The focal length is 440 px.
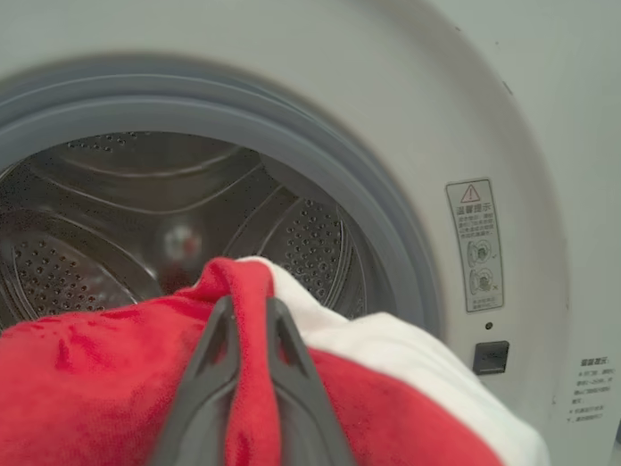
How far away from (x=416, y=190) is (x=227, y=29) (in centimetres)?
12.1

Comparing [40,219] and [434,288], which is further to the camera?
[40,219]

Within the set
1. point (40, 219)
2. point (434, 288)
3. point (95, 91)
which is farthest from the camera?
point (40, 219)

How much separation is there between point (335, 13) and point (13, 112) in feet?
0.49

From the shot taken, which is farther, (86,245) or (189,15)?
(86,245)

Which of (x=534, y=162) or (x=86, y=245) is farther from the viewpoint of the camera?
(x=86, y=245)

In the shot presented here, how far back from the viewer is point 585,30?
0.712 feet

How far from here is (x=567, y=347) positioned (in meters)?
0.26

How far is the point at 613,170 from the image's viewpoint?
24.2 cm

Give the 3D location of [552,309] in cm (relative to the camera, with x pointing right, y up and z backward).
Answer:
(13.4, -4.3, -26.0)

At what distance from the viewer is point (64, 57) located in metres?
0.18

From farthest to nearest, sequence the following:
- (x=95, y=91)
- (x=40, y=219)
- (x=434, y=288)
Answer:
(x=40, y=219), (x=434, y=288), (x=95, y=91)

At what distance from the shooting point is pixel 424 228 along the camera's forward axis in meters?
0.24

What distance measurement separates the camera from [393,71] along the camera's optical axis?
8.46 inches

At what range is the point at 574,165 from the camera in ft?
0.77

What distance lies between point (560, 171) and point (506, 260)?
0.179 ft

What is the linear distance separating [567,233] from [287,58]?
6.65 inches

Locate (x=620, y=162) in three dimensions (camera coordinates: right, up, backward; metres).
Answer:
(0.158, 0.036, -0.242)

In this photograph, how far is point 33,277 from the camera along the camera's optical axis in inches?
20.01

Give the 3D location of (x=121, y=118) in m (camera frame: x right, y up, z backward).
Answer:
(-0.086, 0.052, -0.191)

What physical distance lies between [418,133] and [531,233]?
0.279 feet

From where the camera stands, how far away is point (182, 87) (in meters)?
0.19

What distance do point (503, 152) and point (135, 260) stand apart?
0.47 metres
